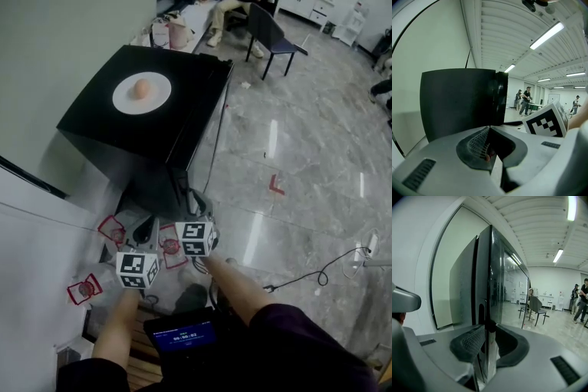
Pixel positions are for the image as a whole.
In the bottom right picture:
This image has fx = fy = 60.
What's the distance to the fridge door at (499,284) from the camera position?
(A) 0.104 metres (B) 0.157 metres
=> A
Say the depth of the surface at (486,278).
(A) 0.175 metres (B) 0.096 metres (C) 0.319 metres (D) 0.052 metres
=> B
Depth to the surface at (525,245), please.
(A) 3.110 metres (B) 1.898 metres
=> B
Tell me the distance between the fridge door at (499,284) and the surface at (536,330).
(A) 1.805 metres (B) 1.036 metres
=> A
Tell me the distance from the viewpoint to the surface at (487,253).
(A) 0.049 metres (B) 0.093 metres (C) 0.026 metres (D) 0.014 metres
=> B
